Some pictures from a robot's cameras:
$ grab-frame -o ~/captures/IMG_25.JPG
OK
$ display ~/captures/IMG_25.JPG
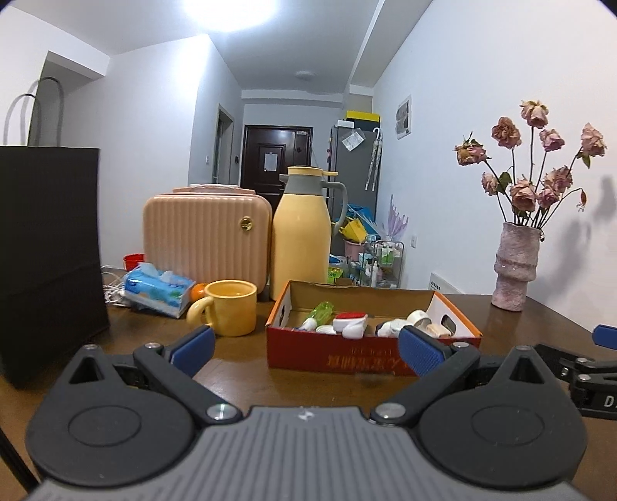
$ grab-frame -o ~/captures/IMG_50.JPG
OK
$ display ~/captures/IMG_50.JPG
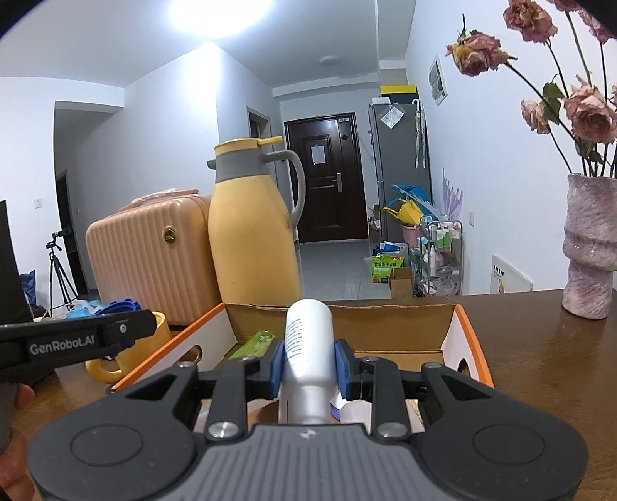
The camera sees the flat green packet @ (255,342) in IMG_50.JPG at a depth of 38.1 cm.
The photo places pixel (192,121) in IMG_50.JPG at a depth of 238.6 cm.
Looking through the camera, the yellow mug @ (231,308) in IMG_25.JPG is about 47.0 cm away.
